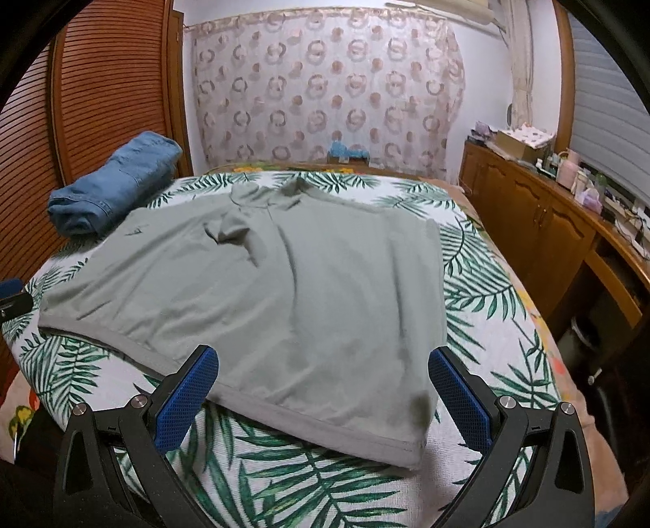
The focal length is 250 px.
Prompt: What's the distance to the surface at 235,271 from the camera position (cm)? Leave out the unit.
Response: 19.0

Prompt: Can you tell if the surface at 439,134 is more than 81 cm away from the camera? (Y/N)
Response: Y

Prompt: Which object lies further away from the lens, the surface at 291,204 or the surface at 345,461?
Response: surface at 291,204

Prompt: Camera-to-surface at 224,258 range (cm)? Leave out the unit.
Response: 20.4

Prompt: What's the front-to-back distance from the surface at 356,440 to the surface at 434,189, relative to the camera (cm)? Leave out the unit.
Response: 26.6

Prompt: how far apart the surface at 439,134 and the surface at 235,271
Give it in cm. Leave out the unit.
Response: 214.6

